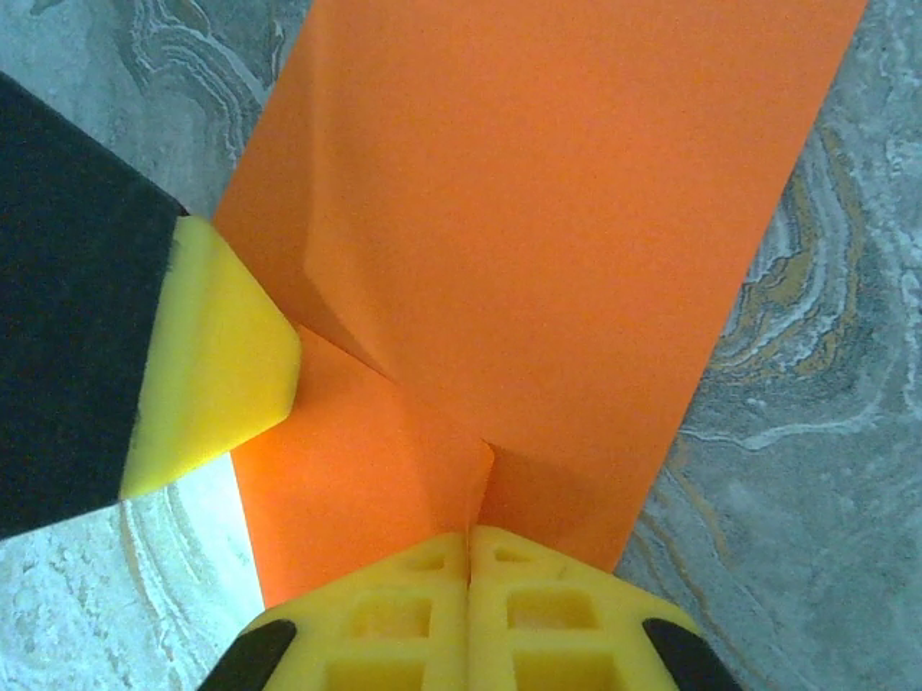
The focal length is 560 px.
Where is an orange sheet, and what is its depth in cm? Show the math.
Pixel: (510, 197)
Endpoints: (276, 86), (736, 289)
Apparent size = sqrt((736 - 276)^2 + (289 - 86)^2) = 503 px
Physical size: about 9.7 cm
Depth = focal length * physical size / apparent size = 560 * 9.7 / 503 = 10.8 cm
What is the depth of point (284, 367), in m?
0.10
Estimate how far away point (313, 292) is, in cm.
10.8
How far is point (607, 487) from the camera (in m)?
0.09
